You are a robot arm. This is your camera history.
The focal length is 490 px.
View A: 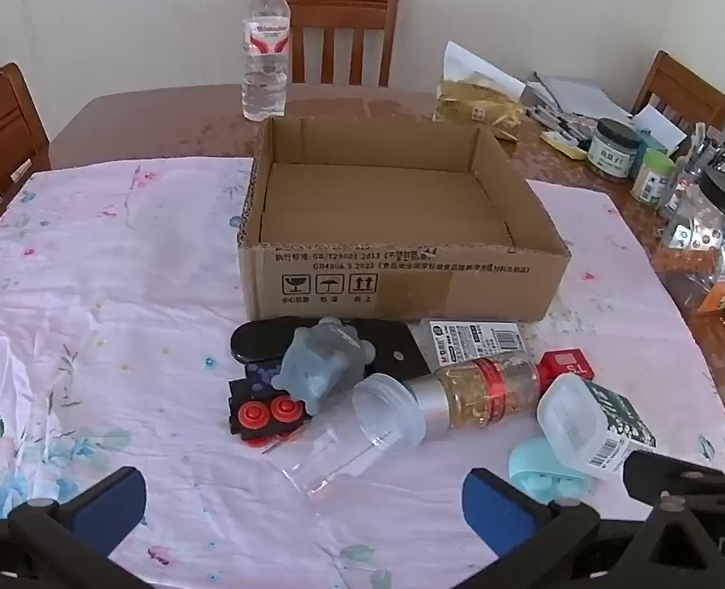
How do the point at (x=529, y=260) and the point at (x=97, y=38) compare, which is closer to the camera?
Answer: the point at (x=529, y=260)
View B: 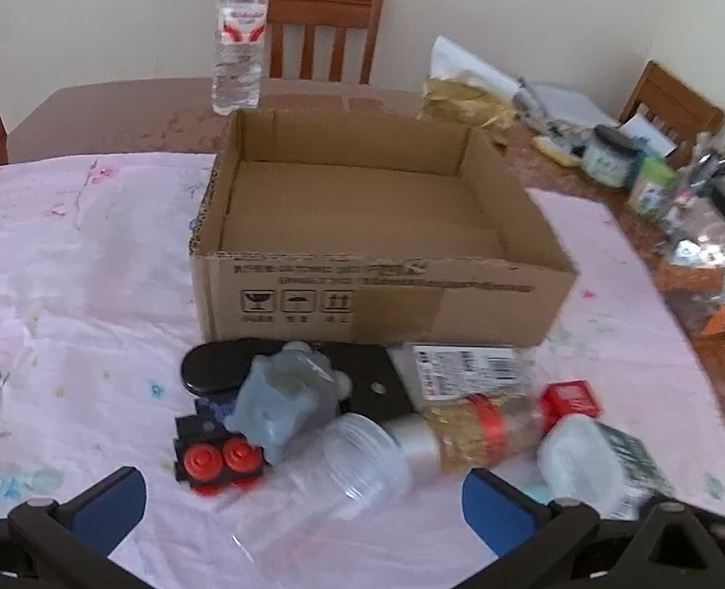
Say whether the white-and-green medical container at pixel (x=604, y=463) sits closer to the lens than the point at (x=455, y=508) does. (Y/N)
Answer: Y
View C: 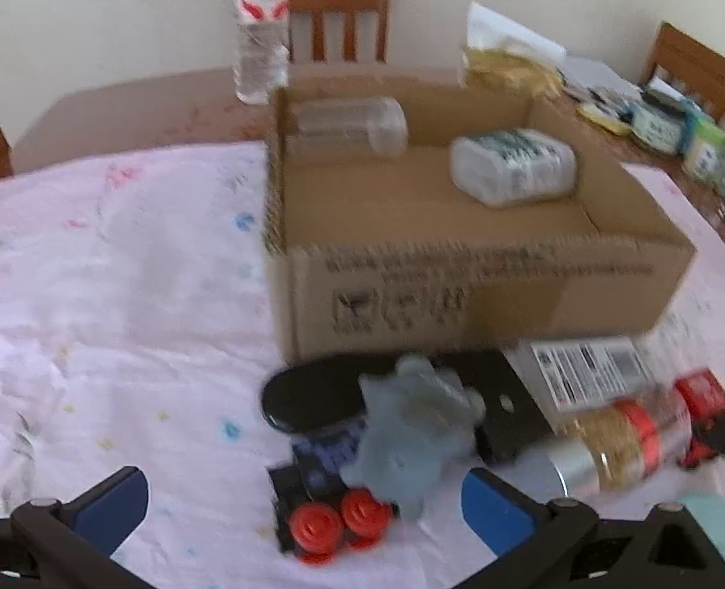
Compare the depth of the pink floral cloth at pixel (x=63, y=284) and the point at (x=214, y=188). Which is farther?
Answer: the point at (x=214, y=188)
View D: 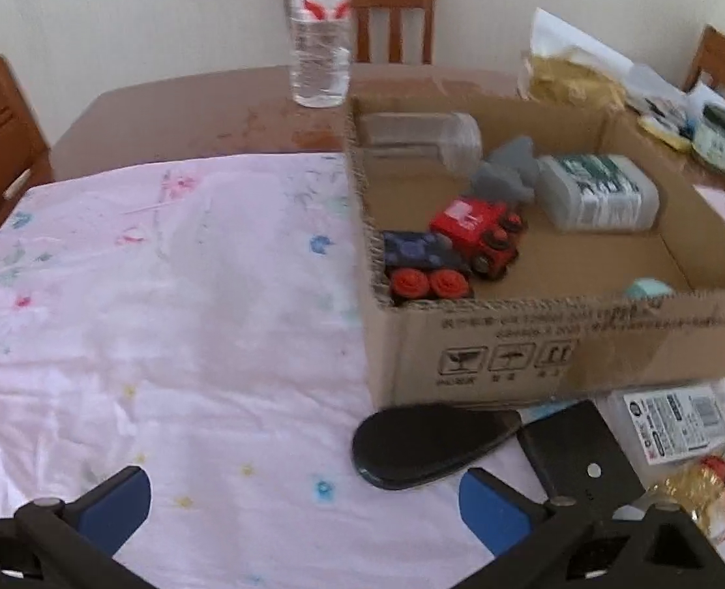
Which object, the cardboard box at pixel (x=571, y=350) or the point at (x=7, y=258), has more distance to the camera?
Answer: the point at (x=7, y=258)
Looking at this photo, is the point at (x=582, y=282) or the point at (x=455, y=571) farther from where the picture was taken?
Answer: the point at (x=582, y=282)
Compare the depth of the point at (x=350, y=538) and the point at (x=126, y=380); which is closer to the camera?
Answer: the point at (x=350, y=538)
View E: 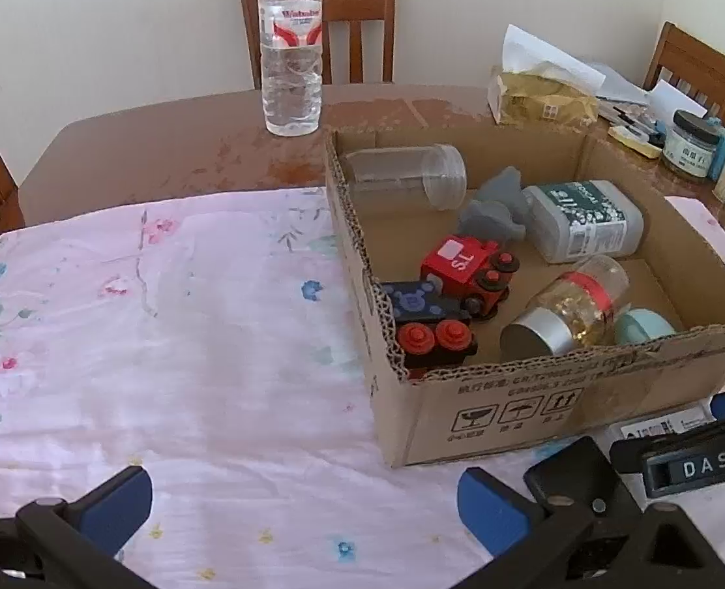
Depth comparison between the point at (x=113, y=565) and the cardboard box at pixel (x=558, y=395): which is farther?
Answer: the cardboard box at pixel (x=558, y=395)
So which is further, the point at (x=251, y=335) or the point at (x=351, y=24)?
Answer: the point at (x=351, y=24)
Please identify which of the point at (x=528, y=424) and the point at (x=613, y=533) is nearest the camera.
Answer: the point at (x=613, y=533)
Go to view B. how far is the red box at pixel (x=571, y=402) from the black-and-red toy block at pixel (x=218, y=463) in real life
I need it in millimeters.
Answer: 224mm
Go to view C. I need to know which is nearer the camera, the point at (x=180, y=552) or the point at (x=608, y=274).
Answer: the point at (x=180, y=552)
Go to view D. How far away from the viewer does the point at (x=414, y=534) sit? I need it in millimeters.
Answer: 197mm
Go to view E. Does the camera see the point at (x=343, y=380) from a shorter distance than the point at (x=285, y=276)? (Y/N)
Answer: Y
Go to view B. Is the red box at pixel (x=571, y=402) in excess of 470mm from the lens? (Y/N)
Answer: N
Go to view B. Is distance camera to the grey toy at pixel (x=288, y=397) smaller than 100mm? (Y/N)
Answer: N
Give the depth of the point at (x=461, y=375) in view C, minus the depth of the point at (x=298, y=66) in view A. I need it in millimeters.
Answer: -1048mm
